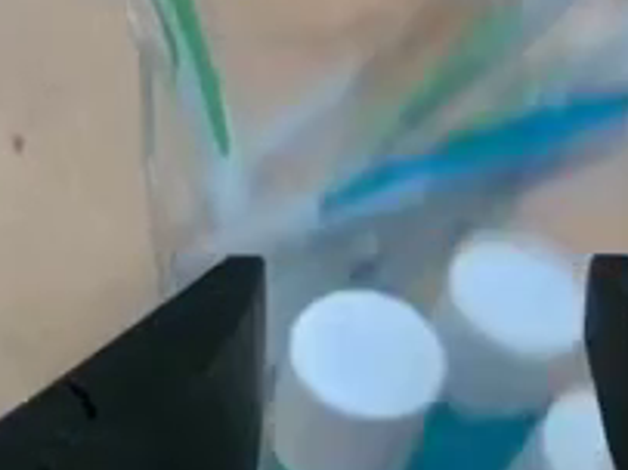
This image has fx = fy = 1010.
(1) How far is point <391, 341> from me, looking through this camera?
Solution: The camera is separated from point <391, 341> by 146 mm.
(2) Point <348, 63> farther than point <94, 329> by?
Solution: The distance from the camera to point <348, 63> minus the distance to point <94, 329> comes out to 81 mm.
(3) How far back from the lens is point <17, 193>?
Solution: The camera is separated from point <17, 193> by 256 mm.
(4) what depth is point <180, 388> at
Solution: Seen from the camera, point <180, 388> lies at a depth of 75 mm.
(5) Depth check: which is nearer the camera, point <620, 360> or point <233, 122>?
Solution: Between point <620, 360> and point <233, 122>, the lens is nearest to point <620, 360>.
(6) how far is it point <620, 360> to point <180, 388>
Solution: A straight line from point <620, 360> to point <180, 388> would be 46 mm long.
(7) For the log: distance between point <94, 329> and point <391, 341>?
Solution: Point <391, 341> lies at a distance from point <94, 329> of about 111 mm.
